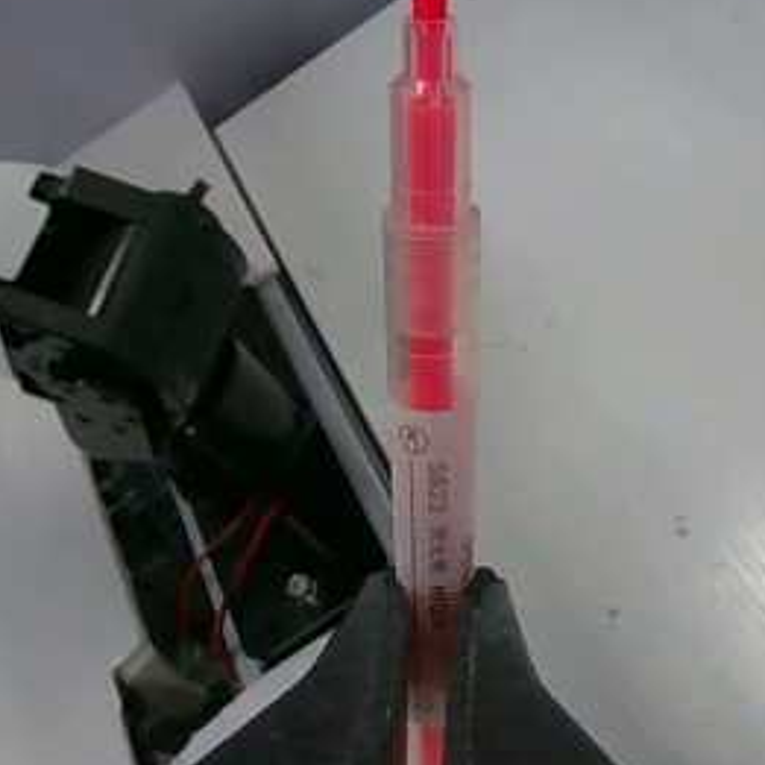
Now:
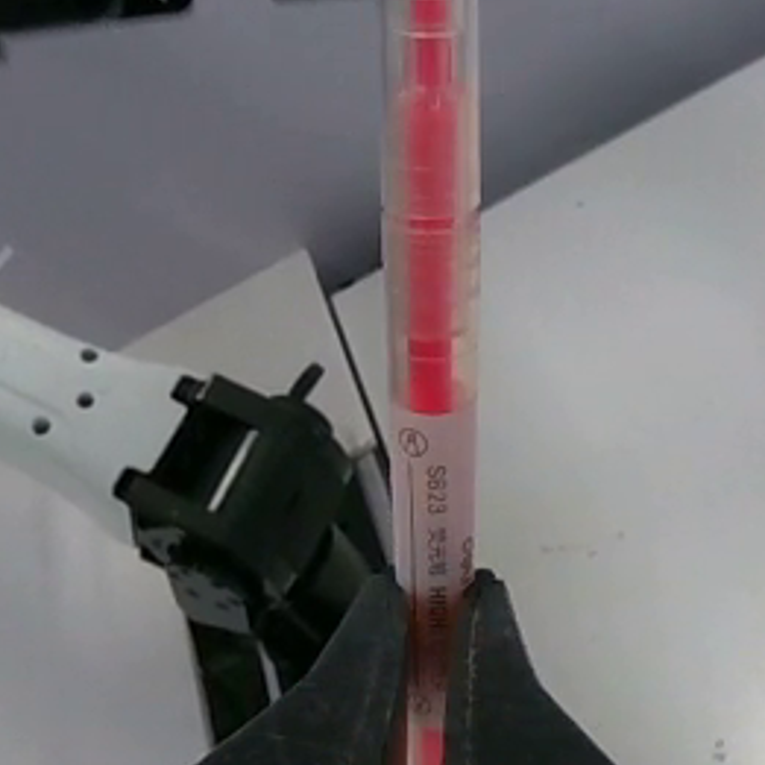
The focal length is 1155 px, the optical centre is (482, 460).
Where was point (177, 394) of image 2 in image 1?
[36, 192]
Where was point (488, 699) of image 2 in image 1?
on the gripper
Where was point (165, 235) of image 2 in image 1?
[21, 77]
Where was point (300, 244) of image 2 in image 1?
[175, 75]
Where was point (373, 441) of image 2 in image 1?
[275, 267]
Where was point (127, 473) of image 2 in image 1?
out of view
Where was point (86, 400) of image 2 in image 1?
out of view
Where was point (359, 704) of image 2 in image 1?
on the gripper
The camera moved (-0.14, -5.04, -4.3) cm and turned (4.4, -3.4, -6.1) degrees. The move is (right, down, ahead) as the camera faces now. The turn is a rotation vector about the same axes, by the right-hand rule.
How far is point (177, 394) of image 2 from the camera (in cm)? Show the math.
Same point in image 1: (36, 192)
Lens distortion: small
Corrected for the turn = (36, 192) rotated by (-4.4, 3.4, 6.1) degrees = (144, 248)
Shift in y = 248 - 394 = -146 px
Pixels from centre = 248 - 460 = -212 px
Depth = (focal length · move down - pixels from centre · move ahead) / shift = (1155 · (-5.04) - (-212) · (-4.3)) / (-146) = (-5821.2 - 911.6) / (-146) = -6732.8 / (-146) = 46.1 cm
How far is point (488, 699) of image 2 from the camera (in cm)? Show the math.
Same point in image 1: it moves with the camera, so can't triangulate
Depth by eye ≈ 10.1 cm
